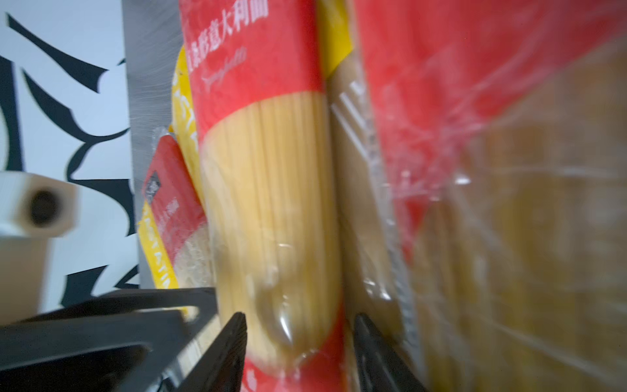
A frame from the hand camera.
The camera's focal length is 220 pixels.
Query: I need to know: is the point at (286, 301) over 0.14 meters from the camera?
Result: no
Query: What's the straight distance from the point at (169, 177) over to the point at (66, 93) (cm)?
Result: 33.4 centimeters
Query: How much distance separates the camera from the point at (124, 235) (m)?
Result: 0.464 meters
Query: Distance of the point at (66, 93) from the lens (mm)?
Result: 366 millimeters
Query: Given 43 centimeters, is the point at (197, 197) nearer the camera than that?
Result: yes
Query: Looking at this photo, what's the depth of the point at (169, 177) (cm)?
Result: 21.6 centimeters
